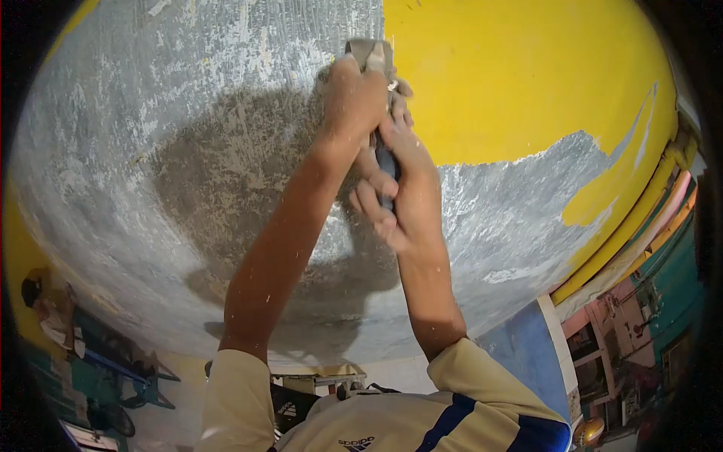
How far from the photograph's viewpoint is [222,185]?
33.8 cm

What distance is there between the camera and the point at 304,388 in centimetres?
58.4

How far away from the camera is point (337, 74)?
180mm

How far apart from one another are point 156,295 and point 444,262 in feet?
3.465

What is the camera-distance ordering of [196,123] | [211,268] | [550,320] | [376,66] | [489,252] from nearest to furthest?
[376,66] < [196,123] < [211,268] < [489,252] < [550,320]

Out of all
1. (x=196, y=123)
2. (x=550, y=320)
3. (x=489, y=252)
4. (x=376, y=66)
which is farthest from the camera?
(x=550, y=320)

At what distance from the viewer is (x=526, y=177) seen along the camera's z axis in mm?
408

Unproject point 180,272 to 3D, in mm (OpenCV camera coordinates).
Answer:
(-527, 132, 528)

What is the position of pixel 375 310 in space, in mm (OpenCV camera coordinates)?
(64, 326, 878)

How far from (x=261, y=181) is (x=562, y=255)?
1320 mm

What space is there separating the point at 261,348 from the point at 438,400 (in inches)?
9.44

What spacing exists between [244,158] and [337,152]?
202mm

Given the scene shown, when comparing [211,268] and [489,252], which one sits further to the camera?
[489,252]

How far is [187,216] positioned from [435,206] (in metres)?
0.448

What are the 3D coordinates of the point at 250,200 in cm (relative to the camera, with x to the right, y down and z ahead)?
(-18.9, -4.8, 37.5)

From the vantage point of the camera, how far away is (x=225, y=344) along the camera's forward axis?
22.5cm

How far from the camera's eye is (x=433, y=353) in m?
0.347

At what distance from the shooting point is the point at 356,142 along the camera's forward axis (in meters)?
0.194

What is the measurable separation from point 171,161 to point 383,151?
1.121 feet

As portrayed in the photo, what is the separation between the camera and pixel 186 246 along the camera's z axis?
1.450 feet

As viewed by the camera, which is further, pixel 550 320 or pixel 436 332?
pixel 550 320

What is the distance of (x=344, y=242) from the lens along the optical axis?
501 mm
